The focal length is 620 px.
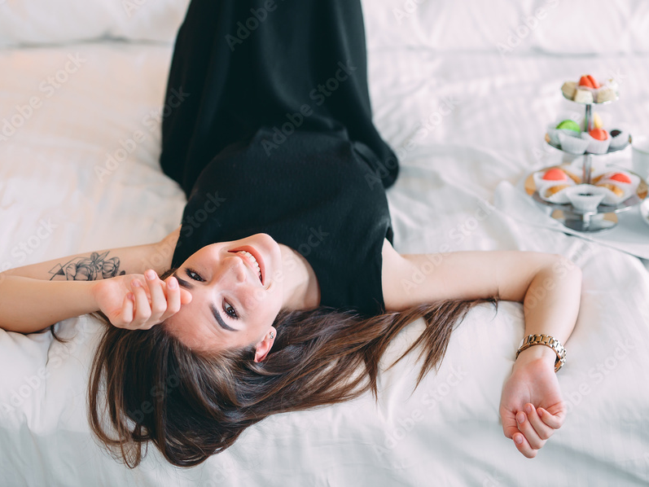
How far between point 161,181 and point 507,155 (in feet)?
2.78

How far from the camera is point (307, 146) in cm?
137

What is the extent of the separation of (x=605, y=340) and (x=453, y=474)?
0.33 meters

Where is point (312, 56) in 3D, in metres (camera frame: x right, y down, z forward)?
(-0.03, -0.46, 1.53)

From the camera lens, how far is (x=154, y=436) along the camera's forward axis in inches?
37.4

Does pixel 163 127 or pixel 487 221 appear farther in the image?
pixel 163 127

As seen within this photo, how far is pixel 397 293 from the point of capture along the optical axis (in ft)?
3.73

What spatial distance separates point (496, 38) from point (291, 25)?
0.73 m

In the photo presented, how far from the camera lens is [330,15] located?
4.76 ft

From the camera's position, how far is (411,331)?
106 cm

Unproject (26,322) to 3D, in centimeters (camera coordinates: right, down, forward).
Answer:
(-50, 13, 105)

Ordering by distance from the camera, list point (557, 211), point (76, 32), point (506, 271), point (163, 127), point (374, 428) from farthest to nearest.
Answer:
1. point (76, 32)
2. point (163, 127)
3. point (557, 211)
4. point (506, 271)
5. point (374, 428)

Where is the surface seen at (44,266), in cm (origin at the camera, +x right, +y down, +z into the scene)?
(-50, 4, 113)

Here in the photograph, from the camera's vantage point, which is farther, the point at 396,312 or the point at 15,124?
the point at 15,124

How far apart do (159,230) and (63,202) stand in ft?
0.77

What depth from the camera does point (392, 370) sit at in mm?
1009

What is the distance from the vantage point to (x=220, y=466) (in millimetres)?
956

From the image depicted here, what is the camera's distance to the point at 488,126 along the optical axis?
62.5 inches

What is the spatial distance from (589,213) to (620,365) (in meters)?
0.37

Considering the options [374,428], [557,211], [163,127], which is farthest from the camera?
[163,127]

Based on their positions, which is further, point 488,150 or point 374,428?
point 488,150

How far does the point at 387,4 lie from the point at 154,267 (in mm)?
1174

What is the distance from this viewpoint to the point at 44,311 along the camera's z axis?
1030 millimetres
